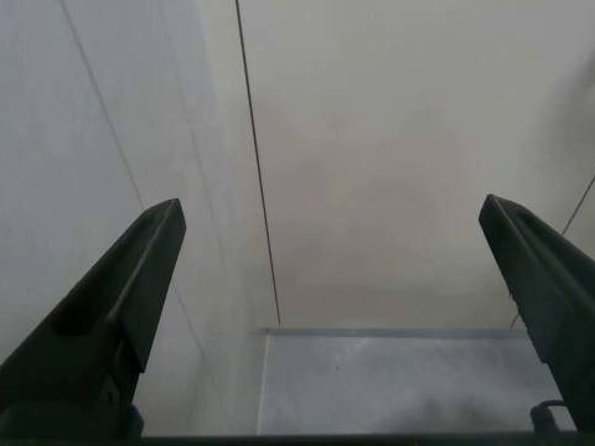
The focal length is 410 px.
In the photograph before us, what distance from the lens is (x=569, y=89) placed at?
0.412 meters

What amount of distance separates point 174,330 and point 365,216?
319mm

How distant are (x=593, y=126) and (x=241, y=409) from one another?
545 millimetres

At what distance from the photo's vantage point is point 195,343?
35.2cm

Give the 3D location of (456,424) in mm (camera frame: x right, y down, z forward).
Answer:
(274, 347, 680)

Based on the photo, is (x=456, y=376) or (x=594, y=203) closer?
(x=594, y=203)

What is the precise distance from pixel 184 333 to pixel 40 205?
192 mm

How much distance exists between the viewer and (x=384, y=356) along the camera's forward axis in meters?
0.755

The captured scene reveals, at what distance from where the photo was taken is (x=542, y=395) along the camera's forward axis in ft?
2.344

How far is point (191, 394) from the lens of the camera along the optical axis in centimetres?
33.9

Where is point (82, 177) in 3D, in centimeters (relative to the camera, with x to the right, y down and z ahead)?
(-9.8, -2.1, 18.5)

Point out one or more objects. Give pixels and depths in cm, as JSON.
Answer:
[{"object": "pale cabinet panel", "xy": [405, 161], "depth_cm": 48.6}]

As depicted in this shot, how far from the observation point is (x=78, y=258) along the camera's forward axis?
0.593 ft

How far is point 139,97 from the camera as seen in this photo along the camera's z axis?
0.810ft

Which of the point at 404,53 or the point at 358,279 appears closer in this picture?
the point at 404,53

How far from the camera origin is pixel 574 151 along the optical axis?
1.517 ft

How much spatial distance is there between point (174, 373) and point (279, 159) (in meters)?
0.277

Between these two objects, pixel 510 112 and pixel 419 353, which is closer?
pixel 510 112
